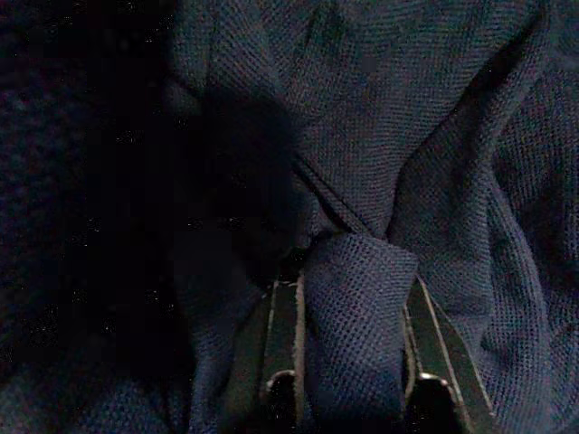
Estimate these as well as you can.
The Euclidean distance from the dark blue cloth near [357, 299] to point [166, 411] measures 5 cm.
From where the picture was taken, point [166, 411] is about 7 cm away.
Point [266, 294] sits 8 cm from the camera.
The picture puts the dark blue cloth near [357, 299] at a depth of 7 cm.
In this image, the depth of point [443, 342] is roughly 7 cm.
Point [295, 103] appears at a camera distance of 7 cm.
